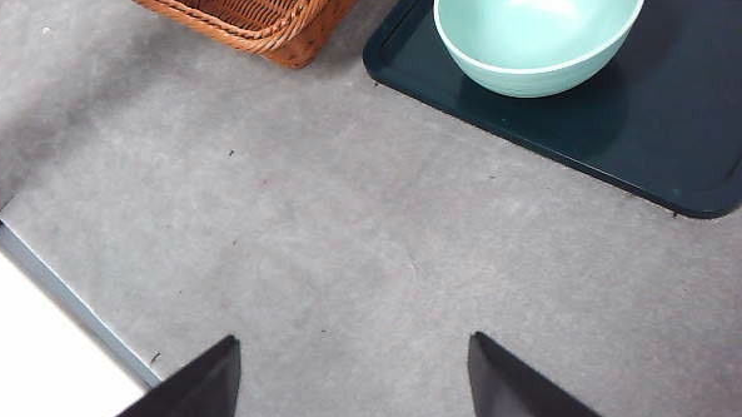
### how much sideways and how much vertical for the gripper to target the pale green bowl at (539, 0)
right 13.0 cm, then up 7.0 cm

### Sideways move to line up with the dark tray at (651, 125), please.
right 17.8 cm

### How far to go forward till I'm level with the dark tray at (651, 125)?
~23.1 cm

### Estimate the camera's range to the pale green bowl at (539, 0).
~39.1 cm

